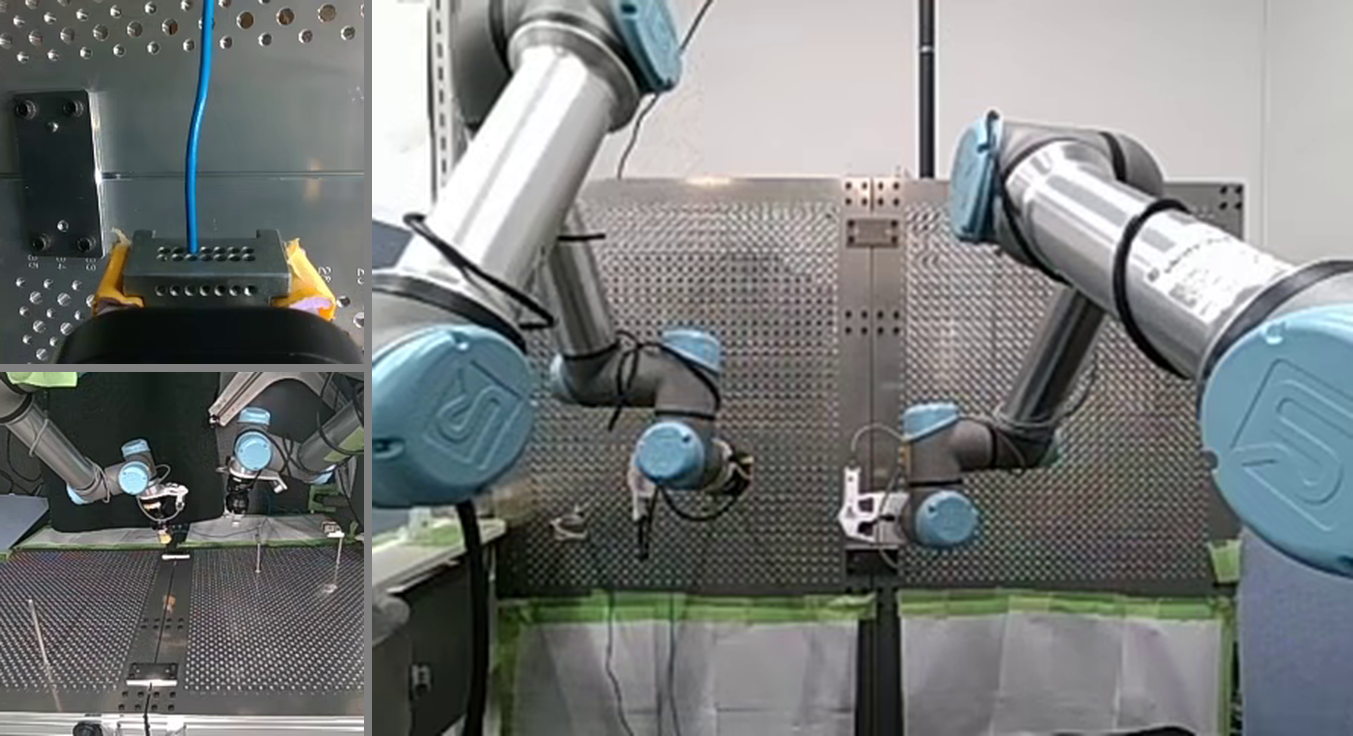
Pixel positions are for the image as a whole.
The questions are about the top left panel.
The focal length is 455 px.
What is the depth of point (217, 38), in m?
0.238
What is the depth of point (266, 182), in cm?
24.8
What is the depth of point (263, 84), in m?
0.238
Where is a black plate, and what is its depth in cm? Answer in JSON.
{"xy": [56, 175], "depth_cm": 27.2}
